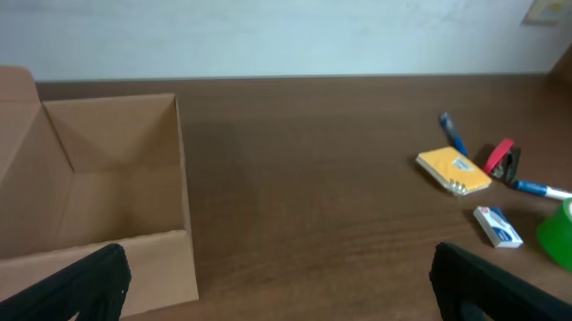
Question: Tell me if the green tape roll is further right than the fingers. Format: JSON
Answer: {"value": true}

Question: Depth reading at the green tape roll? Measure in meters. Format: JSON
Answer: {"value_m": 0.357}

